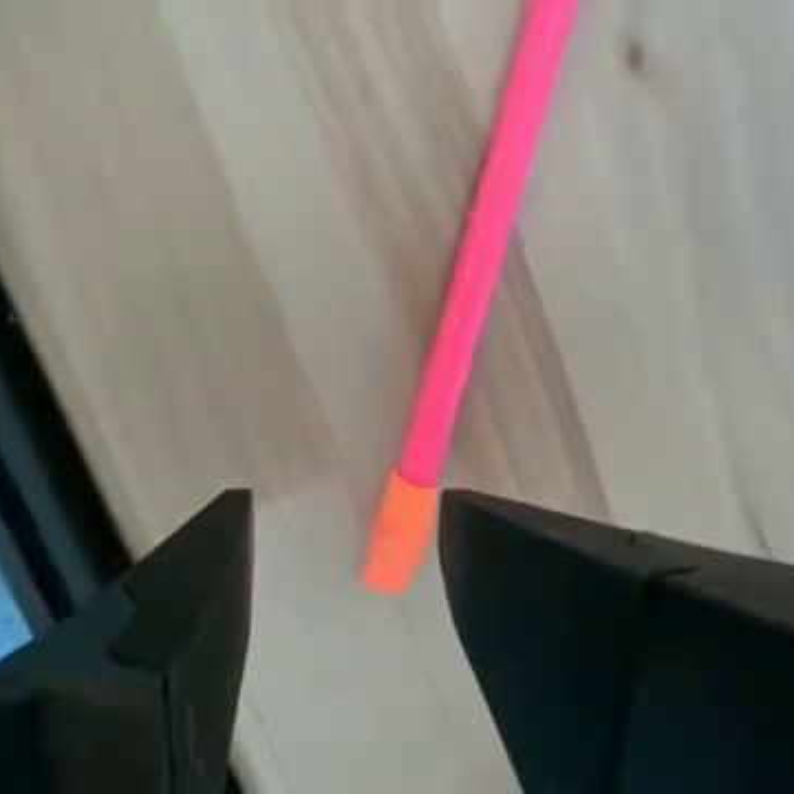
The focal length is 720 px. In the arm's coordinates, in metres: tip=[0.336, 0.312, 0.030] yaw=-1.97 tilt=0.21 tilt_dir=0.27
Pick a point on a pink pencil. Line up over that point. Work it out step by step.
Pink pencil: at (411, 497)
Spot straight below the gripper: (373, 450)
Error right in the image ≈ 0.008 m
Error up in the image ≈ -0.009 m
Image right, in the arm's axes = (cos(yaw), sin(yaw)) = (cos(-1.97), sin(-1.97)) = (-0.389, -0.921)
Image up, in the arm's axes = (-sin(yaw), cos(yaw)) = (0.921, -0.389)
Move = error right × image right + error up × image up = 0.008 × (-0.389, -0.921) + (-0.009) × (0.921, -0.389) = (-0.011, -0.004) m
Goal = tip + move = (0.336, 0.312) + (-0.011, -0.004) = (0.325, 0.308) m
Length of the move = √((-0.011)² + (-0.004)²) = 0.012 m
Already lined up (within 0.02 m)? 0.012 < 0.02, so yes
